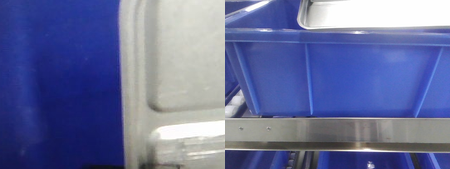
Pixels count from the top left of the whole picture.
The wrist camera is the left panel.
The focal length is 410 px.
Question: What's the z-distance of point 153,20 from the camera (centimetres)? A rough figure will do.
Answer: Roughly 11 centimetres.

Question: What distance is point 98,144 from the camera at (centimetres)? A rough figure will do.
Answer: The depth is 34 centimetres.

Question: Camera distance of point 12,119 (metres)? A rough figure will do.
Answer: Roughly 0.34 metres.

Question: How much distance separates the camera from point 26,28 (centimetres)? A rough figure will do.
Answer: Maybe 34 centimetres.

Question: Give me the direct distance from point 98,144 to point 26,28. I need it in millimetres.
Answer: Roughly 111 millimetres.

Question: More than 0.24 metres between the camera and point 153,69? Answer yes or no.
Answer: No.

